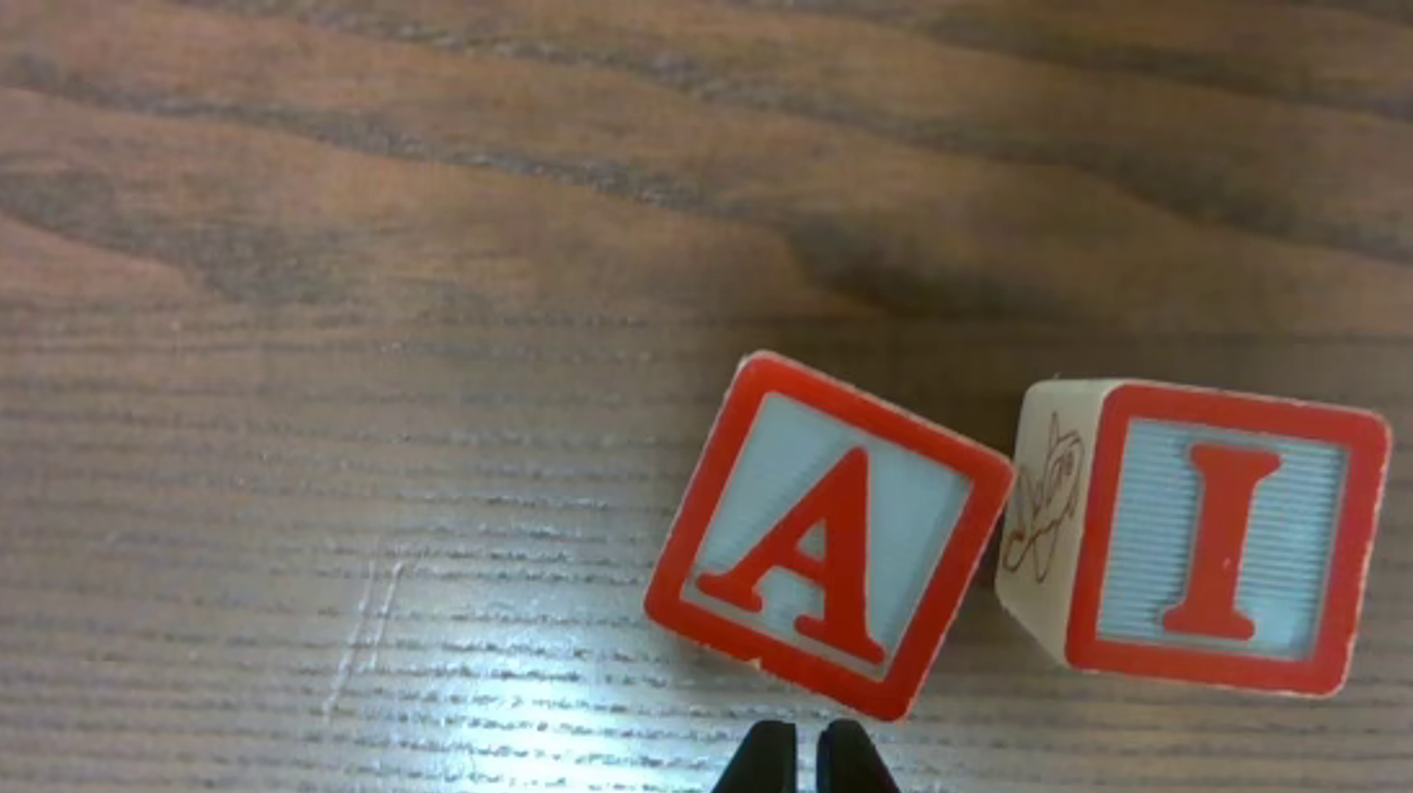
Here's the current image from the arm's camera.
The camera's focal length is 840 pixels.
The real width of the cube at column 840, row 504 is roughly 3.0 cm.
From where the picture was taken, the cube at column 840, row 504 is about 8.4 cm away.
